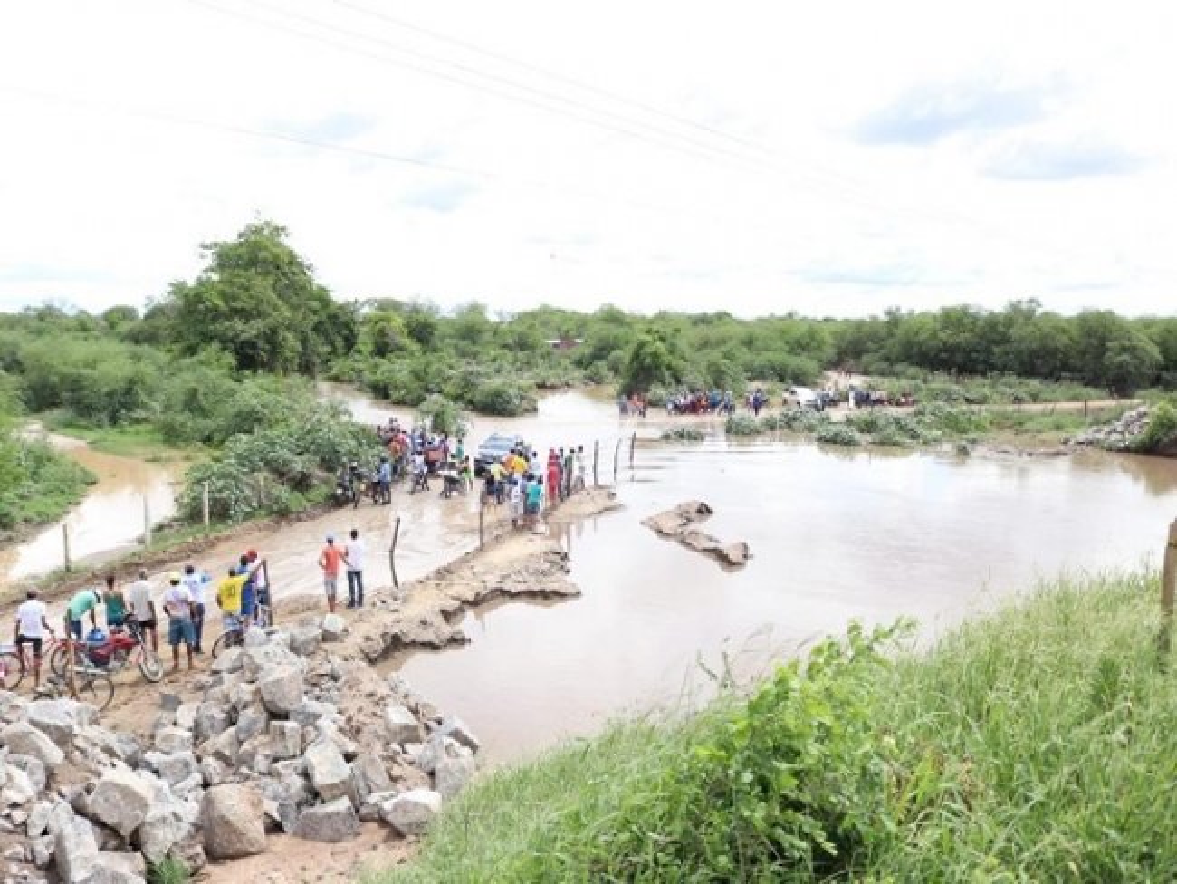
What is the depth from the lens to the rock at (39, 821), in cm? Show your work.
Opposite edges: (42, 801), (33, 838)
Physical span across the view ≈ 32.1 cm
Span in the image = √((42 - 33)² + (838 - 801)²) = 38 px
Focal length ≈ 900 px
Distance from the camera = focal length × physical span / span in the image = 900 × 32.1 / 38 = 760.3 cm
